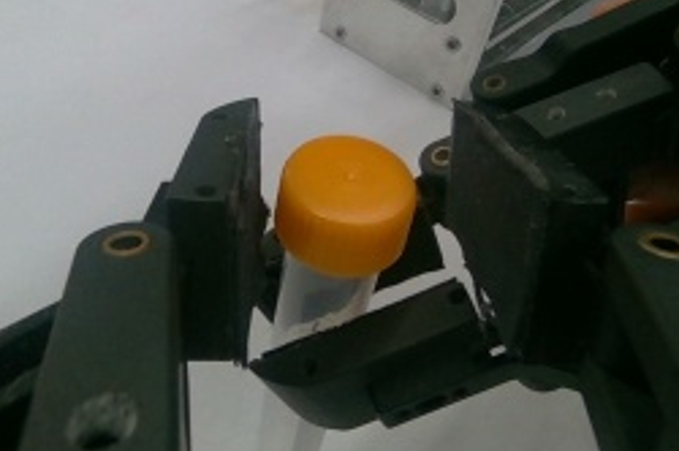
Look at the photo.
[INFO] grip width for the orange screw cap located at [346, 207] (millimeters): 19
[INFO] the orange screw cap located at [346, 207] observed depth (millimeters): 91
